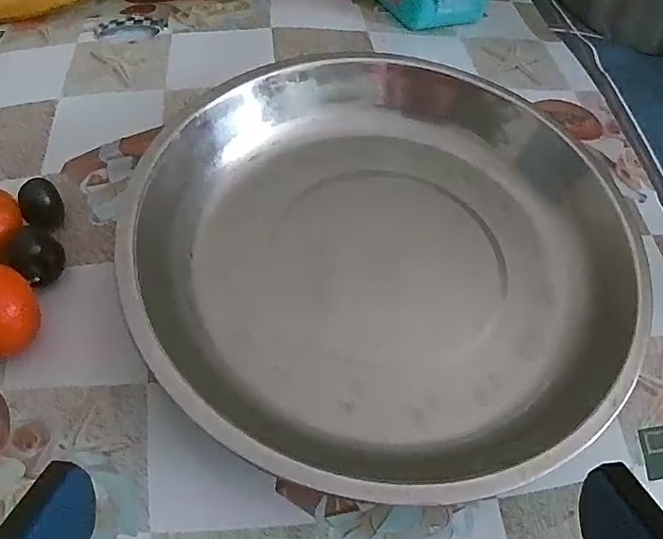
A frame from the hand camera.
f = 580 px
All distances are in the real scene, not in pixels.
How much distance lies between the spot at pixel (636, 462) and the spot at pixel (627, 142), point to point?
21.1 cm.
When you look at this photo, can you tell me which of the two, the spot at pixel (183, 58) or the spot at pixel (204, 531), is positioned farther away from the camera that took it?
The spot at pixel (183, 58).
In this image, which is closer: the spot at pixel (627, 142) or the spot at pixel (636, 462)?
The spot at pixel (636, 462).
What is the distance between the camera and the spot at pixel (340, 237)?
27.0 cm.
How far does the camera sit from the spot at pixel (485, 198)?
29.0 cm.
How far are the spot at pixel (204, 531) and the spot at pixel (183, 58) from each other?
27.4 cm.
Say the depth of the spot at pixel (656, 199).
30.6 cm.
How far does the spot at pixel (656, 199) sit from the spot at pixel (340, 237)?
19.5 cm.
